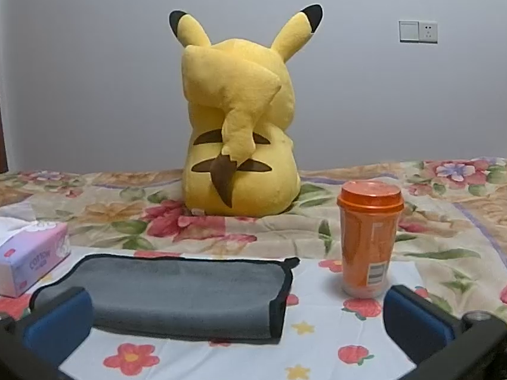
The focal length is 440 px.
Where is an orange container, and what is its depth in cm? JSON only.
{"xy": [372, 205], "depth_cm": 48.8}
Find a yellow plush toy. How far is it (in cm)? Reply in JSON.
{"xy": [239, 95], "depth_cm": 79.9}
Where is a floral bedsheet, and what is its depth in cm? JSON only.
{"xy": [478, 248], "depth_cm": 65.9}
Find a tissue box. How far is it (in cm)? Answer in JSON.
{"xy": [7, 269], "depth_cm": 51.3}
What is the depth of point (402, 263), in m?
0.61
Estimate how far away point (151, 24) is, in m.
1.80
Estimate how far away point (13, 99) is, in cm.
196.8
